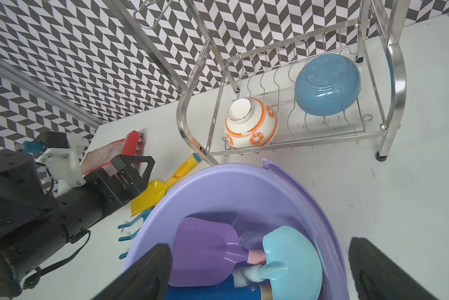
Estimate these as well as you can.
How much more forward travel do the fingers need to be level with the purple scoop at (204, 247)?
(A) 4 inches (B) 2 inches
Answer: A
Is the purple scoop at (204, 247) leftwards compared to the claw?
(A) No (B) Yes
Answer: B
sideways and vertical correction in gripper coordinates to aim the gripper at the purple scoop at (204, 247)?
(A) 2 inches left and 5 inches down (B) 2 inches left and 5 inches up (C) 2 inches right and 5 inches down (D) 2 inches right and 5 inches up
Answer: A
